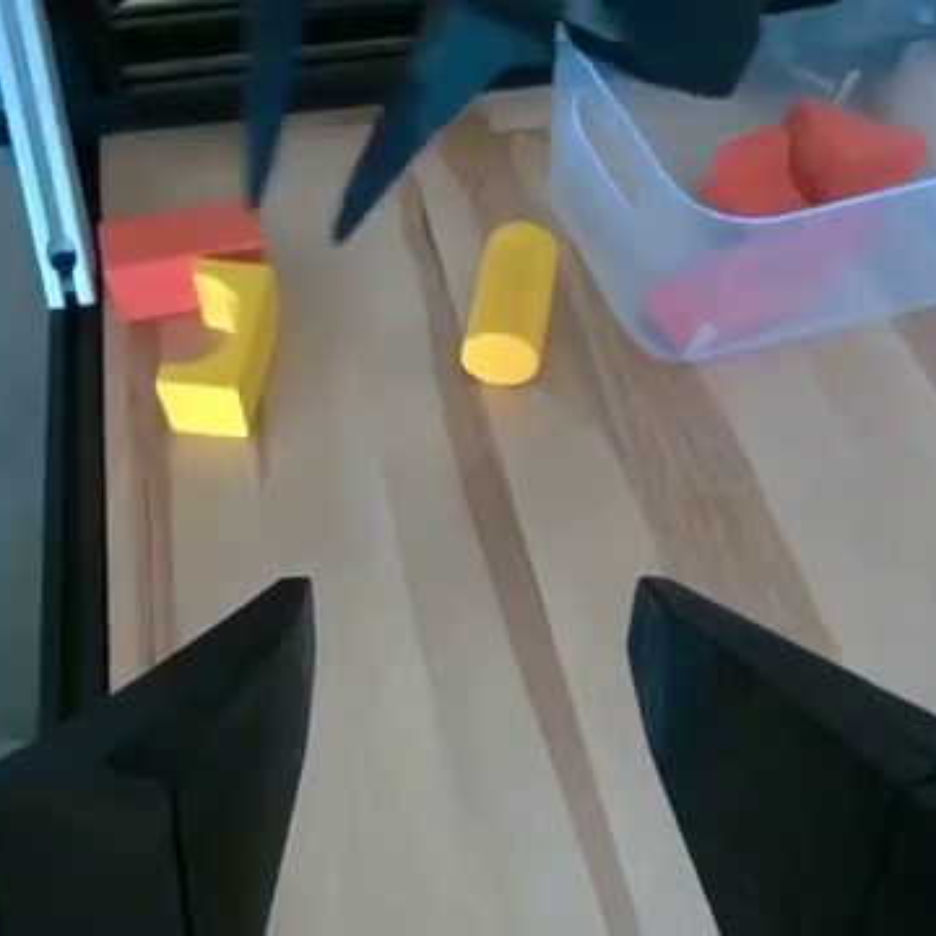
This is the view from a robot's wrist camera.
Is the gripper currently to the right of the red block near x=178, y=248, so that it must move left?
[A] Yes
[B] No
A
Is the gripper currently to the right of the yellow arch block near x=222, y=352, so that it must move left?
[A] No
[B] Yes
B
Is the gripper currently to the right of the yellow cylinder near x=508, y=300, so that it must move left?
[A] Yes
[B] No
B
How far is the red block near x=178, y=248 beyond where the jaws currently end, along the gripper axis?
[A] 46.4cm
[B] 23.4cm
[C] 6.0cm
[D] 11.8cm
B
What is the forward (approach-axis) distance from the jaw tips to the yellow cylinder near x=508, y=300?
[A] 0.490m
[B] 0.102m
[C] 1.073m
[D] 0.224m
D
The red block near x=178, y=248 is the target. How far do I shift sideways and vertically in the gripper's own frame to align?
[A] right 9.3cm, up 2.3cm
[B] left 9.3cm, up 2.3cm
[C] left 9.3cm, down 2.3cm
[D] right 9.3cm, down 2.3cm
B
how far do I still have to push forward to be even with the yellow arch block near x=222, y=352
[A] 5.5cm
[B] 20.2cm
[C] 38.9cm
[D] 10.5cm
B
